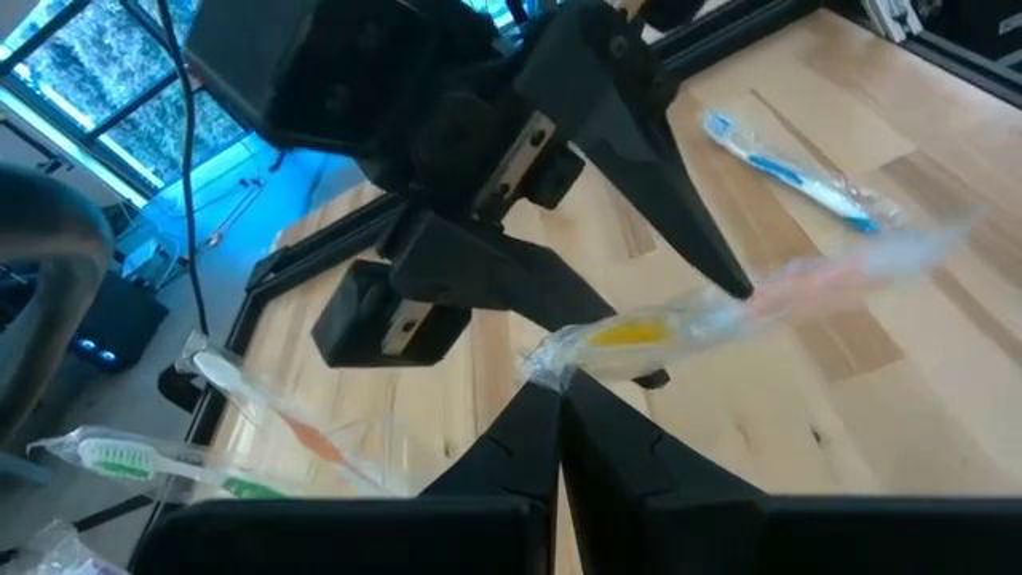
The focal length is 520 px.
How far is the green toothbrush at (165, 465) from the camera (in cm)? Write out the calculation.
Actual size ≈ 7.8 cm
Endpoints: (78, 452), (248, 479)
Size in pixels = √((248 - 78)² + (479 - 452)²) = 172 px
Distance = focal length × actual size / size in pixels = 520 × 7.8 / 172 = 23.6 cm
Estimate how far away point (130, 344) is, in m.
3.152
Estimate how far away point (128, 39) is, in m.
3.841
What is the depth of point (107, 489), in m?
2.369
